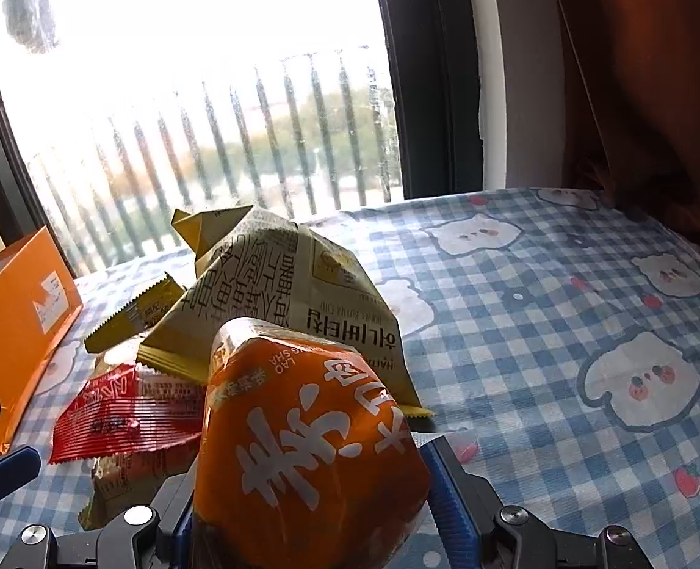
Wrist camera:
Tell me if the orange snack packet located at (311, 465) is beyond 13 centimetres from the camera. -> No.
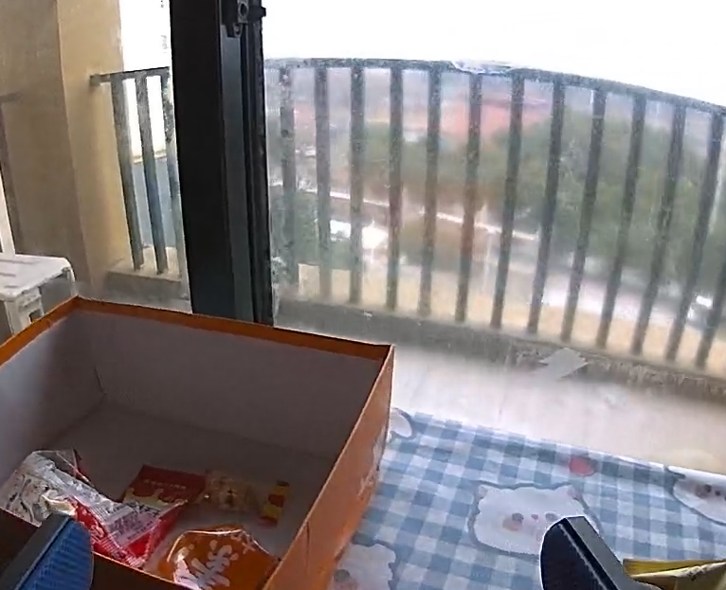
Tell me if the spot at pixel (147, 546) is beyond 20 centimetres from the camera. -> Yes.
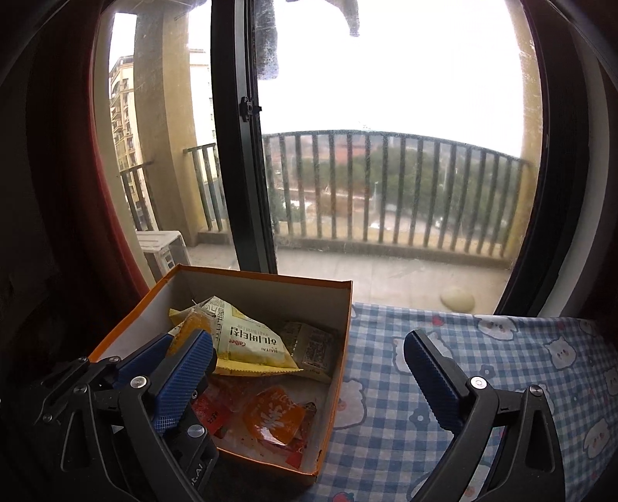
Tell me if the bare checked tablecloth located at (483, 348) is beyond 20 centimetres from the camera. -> Yes.
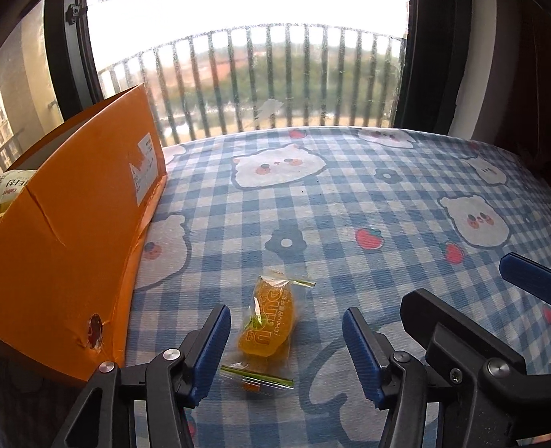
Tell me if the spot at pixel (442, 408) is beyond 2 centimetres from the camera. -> Yes.
